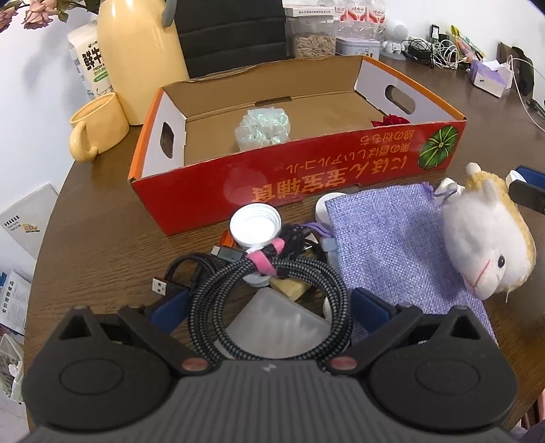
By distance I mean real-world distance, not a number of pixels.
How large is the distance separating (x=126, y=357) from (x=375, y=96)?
41.9cm

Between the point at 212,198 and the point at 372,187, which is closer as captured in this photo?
the point at 212,198

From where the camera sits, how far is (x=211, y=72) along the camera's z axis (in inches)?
18.46

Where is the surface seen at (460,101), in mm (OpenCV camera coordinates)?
(408, -273, 382)

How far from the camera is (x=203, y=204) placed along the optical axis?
0.201 m

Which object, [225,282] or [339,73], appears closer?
[225,282]

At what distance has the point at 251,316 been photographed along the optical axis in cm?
13.1

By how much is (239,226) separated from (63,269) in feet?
0.703

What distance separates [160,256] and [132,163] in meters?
0.085

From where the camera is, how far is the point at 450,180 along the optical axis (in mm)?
222

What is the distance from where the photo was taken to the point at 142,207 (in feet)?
0.829

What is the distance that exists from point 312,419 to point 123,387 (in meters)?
0.043

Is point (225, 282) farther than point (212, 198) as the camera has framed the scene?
No

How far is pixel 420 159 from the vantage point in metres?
0.222

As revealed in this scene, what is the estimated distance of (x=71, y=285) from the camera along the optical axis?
0.655 feet

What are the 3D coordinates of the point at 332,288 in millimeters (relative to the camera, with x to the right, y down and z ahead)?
(34, 34, 136)

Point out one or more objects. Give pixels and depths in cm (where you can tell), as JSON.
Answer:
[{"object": "translucent plastic case", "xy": [283, 331], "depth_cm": 12.2}, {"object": "pale crinkly ball", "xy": [262, 128], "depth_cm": 24.0}, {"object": "tissue box", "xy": [491, 77]}, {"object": "yellow mug", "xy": [99, 126], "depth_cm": 31.7}, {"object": "coiled braided cable", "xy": [273, 293]}, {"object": "white cap", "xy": [255, 225], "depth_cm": 20.1}]

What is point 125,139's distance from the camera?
362 millimetres
